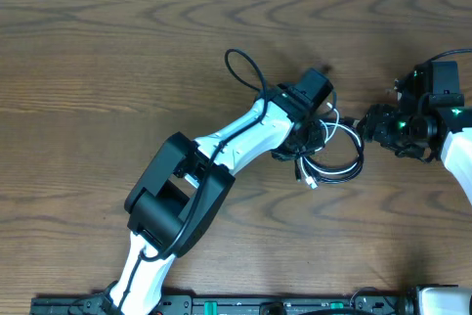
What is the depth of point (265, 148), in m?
0.620
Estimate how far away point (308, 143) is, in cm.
82.2
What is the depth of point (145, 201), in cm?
52.4
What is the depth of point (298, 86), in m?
0.727
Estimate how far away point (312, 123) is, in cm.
83.3
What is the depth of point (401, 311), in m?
0.718
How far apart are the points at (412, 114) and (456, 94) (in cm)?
8.3
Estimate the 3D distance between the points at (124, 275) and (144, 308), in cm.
7.4
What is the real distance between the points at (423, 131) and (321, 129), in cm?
23.8
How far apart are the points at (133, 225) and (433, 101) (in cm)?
44.8
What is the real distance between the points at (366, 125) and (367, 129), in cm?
0.7
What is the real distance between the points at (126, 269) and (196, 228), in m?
0.173
